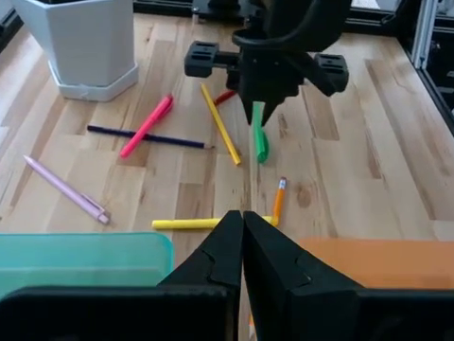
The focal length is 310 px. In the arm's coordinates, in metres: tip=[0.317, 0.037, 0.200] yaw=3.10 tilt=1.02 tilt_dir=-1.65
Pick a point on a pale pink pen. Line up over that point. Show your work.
Pale pink pen: at (87, 204)
Going straight down, the gripper lands at: (216, 339)
Offset right in the image ≈ -0.147 m
Offset up in the image ≈ 0.133 m
Image right, in the arm's axes = (cos(yaw), sin(yaw)) = (cos(3.10), sin(3.10)) = (-0.999, 0.042)
Image up, in the arm's axes = (-sin(yaw), cos(yaw)) = (-0.042, -0.999)
Move = offset right · image right + offset up · image up = -0.147 · (-0.999, 0.042) + 0.133 · (-0.042, -0.999) = (0.141, -0.139) m
Target = tip + move = (0.317, 0.037) + (0.141, -0.139) = (0.458, -0.102) m
Length of the move = √(0.141² + (-0.139)²) = 0.198 m
Lined up already (within 0.02 m)? 0.198 ≥ 0.02, so no
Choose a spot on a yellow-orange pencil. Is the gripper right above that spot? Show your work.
Yellow-orange pencil: at (283, 179)
Going straight down, the gripper lands at: (216, 339)
Offset right in the image ≈ 0.084 m
Offset up in the image ≈ 0.181 m
Image right, in the arm's axes = (cos(yaw), sin(yaw)) = (cos(3.10), sin(3.10)) = (-0.999, 0.042)
Image up, in the arm's axes = (-sin(yaw), cos(yaw)) = (-0.042, -0.999)
Move = offset right · image right + offset up · image up = 0.084 · (-0.999, 0.042) + 0.181 · (-0.042, -0.999) = (-0.092, -0.177) m
Target = tip + move = (0.317, 0.037) + (-0.092, -0.177) = (0.225, -0.140) m
Length of the move = √((-0.092)² + (-0.177)²) = 0.199 m
Lined up (within 0.02 m)? 0.199 ≥ 0.02, so no
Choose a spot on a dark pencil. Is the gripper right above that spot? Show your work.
Dark pencil: at (97, 129)
Going straight down, the gripper lands at: (216, 339)
Offset right in the image ≈ -0.162 m
Offset up in the image ≈ 0.249 m
Image right, in the arm's axes = (cos(yaw), sin(yaw)) = (cos(3.10), sin(3.10)) = (-0.999, 0.042)
Image up, in the arm's axes = (-sin(yaw), cos(yaw)) = (-0.042, -0.999)
Move = offset right · image right + offset up · image up = -0.162 · (-0.999, 0.042) + 0.249 · (-0.042, -0.999) = (0.151, -0.256) m
Target = tip + move = (0.317, 0.037) + (0.151, -0.256) = (0.468, -0.219) m
Length of the move = √(0.151² + (-0.256)²) = 0.297 m
Lined up (within 0.02 m)? 0.297 ≥ 0.02, so no
